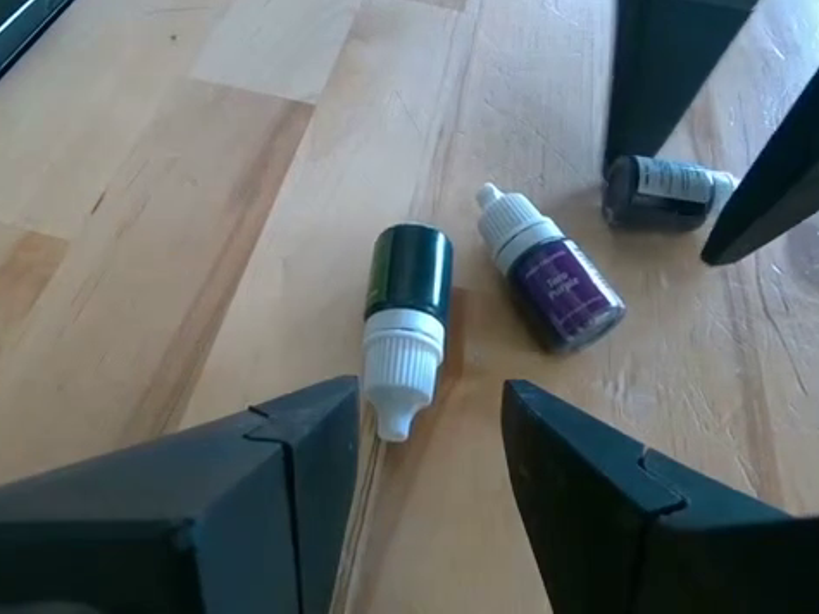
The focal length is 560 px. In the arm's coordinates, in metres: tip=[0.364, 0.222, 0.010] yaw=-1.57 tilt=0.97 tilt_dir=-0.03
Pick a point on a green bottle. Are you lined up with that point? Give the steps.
Green bottle: at (409, 316)
Spot straight below the gripper: (427, 436)
Gap right in the image ≈ -0.004 m
Gap up in the image ≈ 0.020 m
Image right, in the arm's axes = (cos(yaw), sin(yaw)) = (cos(-1.57), sin(-1.57)) = (0.001, -1.000)
Image up, in the arm's axes = (-sin(yaw), cos(yaw)) = (1.000, 0.001)
Move = gap right * image right + gap up * image up = -0.004 * (0.001, -1.000) + 0.020 * (1.000, 0.001) = (0.020, 0.004) m
Target = tip + move = (0.364, 0.222) + (0.020, 0.004) = (0.384, 0.226) m
Length of the move = sqrt(0.020^2 + 0.004^2) = 0.02040 m
Lined up (within 0.02 m)? 0.02040 >= 0.02, so no
